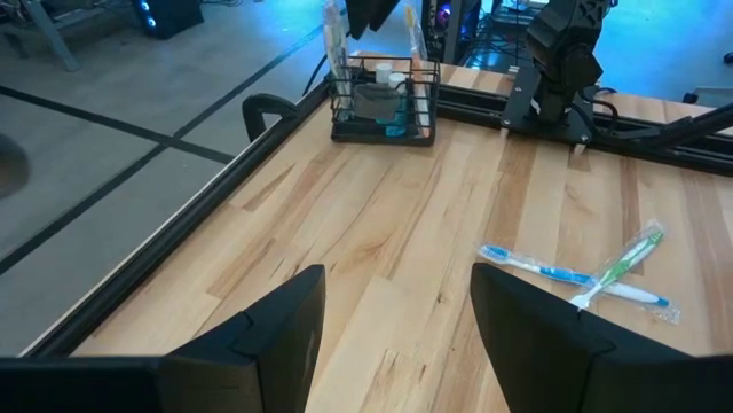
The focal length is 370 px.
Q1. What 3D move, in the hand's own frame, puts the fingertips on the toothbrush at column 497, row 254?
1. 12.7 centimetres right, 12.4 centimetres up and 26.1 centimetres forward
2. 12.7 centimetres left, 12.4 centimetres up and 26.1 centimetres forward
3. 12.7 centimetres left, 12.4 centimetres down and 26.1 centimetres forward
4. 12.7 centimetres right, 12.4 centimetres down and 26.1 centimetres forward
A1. 4

